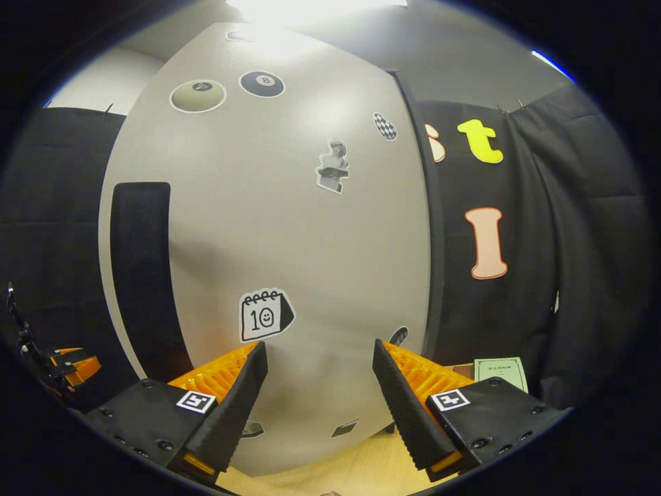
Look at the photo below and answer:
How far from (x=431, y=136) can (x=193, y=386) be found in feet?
3.293

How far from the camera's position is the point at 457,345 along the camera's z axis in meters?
0.607

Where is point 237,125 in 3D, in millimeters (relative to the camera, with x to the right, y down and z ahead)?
(-64, -100, 124)

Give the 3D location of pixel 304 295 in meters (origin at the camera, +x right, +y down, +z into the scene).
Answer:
(-0.020, 0.042, 0.164)

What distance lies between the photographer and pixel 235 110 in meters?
0.121

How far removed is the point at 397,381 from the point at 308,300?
9.7 cm

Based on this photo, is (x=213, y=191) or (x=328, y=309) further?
(x=328, y=309)

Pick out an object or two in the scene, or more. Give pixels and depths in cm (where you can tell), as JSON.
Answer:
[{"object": "pale green card", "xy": [500, 373]}, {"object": "door", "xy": [290, 227], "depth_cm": 15.7}]

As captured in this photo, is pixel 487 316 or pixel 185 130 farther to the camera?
pixel 487 316

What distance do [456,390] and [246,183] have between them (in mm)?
176

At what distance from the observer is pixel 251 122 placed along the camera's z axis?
0.131 meters

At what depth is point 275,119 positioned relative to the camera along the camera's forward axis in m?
0.144

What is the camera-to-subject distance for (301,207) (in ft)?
0.532

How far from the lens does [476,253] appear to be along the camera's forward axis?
24.83 inches

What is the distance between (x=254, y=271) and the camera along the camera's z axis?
0.138 m

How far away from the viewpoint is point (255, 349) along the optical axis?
4.84 inches

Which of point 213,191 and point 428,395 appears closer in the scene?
point 428,395

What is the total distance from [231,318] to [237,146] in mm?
132
